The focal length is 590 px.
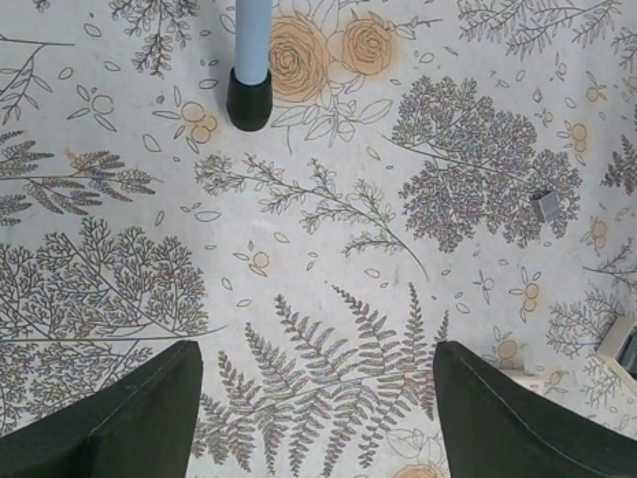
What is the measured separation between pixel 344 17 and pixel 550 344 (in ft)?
0.717

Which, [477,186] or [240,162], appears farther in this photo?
[477,186]

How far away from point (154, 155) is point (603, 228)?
10.44 inches

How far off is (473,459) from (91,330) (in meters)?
0.188

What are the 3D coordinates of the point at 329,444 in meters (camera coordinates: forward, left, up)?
(0.295, -0.006, -0.105)

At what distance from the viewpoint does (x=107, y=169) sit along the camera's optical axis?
249mm

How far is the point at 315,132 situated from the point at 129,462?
0.211m

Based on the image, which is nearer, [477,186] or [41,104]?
[41,104]

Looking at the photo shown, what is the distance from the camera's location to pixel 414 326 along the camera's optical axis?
1.015 feet

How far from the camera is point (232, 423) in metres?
0.276

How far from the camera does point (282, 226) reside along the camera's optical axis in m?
0.279

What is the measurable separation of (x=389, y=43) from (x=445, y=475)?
0.769 feet

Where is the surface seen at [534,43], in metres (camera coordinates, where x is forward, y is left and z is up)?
(0.327, -0.119, 0.107)

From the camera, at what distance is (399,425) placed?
12.20 inches

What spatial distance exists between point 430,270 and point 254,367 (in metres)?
0.106

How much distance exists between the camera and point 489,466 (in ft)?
0.326

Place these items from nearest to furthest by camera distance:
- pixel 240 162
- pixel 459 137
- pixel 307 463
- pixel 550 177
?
pixel 240 162 < pixel 307 463 < pixel 459 137 < pixel 550 177

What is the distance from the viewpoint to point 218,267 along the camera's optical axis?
0.269m

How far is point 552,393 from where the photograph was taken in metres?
0.349

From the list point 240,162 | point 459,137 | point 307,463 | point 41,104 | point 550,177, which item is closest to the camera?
point 41,104

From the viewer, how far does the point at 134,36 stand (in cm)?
25.0

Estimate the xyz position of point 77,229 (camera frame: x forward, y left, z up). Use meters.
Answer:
(0.246, 0.100, 0.004)

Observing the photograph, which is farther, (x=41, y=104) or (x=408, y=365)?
(x=408, y=365)
